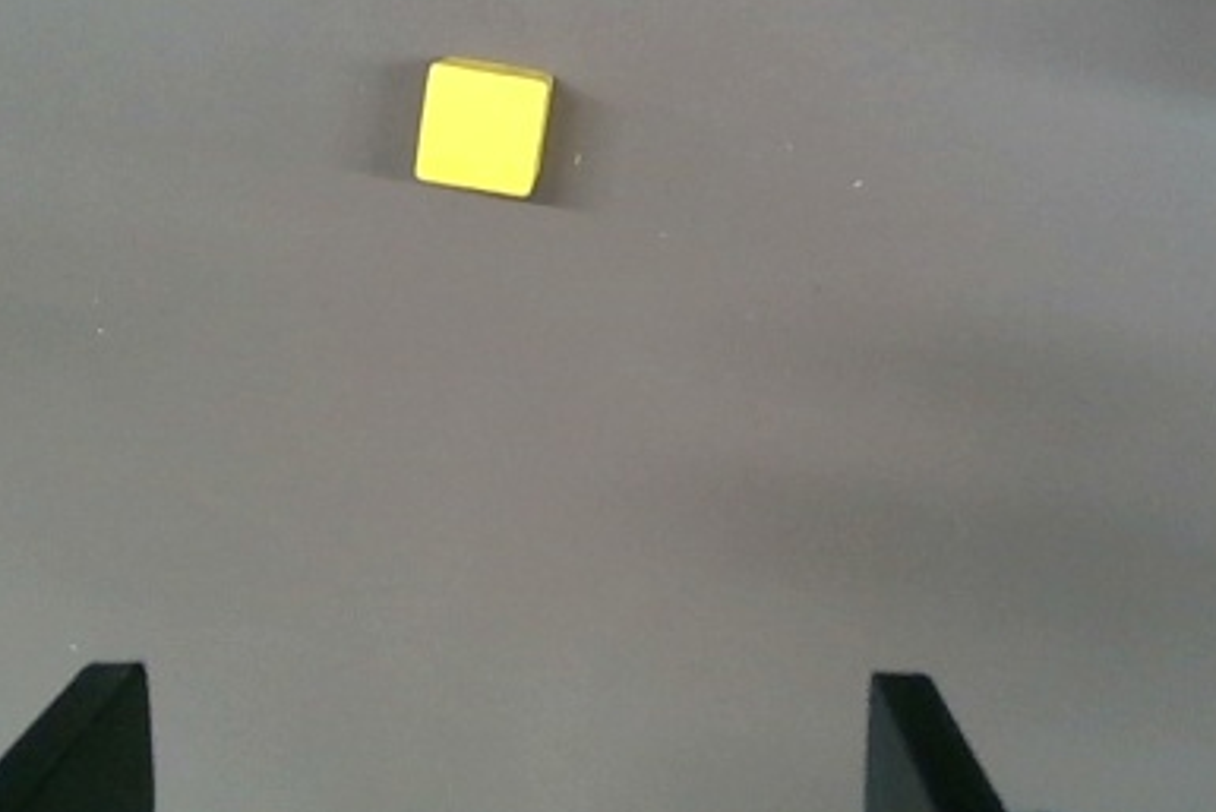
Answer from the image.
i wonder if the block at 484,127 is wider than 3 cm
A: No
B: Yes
B
